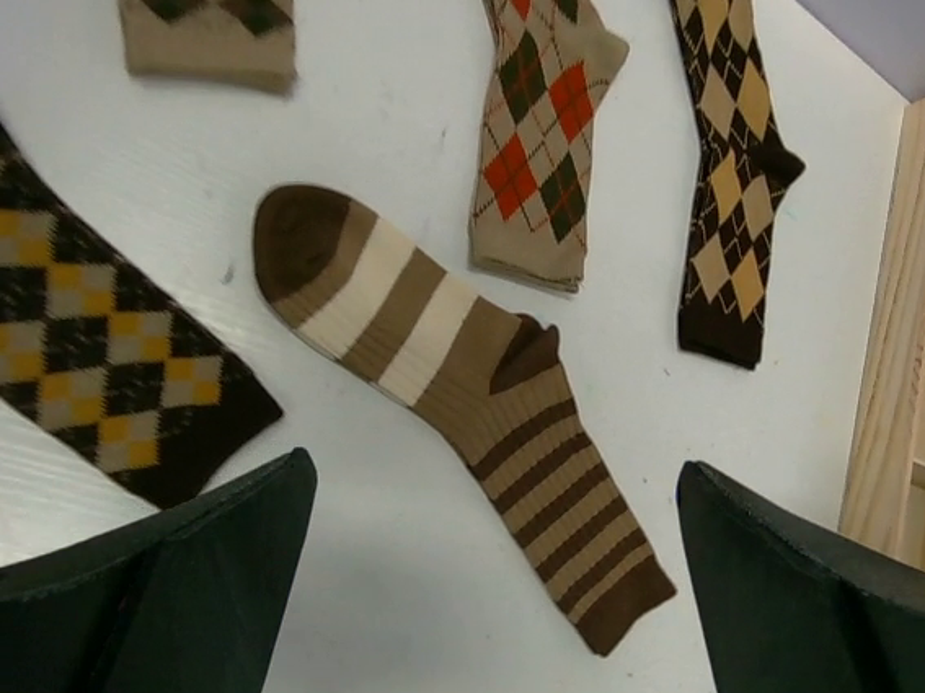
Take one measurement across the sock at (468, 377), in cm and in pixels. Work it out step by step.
True size: about 33.2 cm
Endpoints: (288, 186), (672, 594)
Size in the image = sqrt((672 - 288)^2 + (594 - 186)^2) = 560 px
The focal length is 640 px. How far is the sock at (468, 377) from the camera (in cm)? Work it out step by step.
Depth = focal length * true size / size in the image = 640 * 33.2 / 560 = 37.9 cm
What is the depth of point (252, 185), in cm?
32.0
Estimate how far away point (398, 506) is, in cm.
34.9
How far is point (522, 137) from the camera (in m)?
0.383
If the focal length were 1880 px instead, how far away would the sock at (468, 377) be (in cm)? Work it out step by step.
Depth = focal length * true size / size in the image = 1880 * 33.2 / 560 = 111.5 cm
